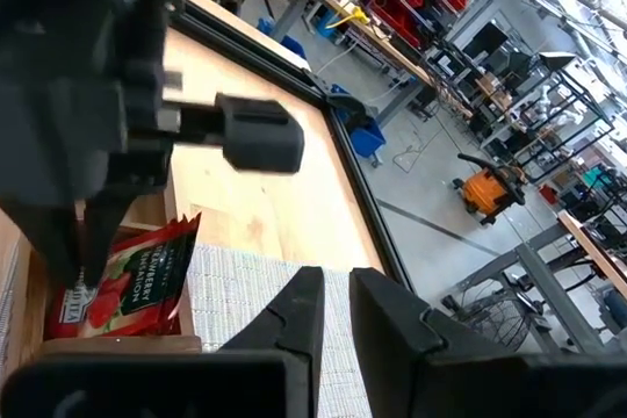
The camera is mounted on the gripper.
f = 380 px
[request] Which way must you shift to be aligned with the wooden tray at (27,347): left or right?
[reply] left
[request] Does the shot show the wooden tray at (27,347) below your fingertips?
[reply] yes
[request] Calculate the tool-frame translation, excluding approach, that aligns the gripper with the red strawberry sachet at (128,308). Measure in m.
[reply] 0.092 left; 0.050 down
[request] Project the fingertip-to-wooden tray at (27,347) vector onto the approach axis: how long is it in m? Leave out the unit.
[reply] 0.028
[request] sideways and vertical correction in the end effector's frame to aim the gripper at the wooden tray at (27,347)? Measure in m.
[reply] 0.123 left; 0.051 down
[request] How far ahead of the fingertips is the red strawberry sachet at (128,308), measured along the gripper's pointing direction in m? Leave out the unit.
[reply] 0.054
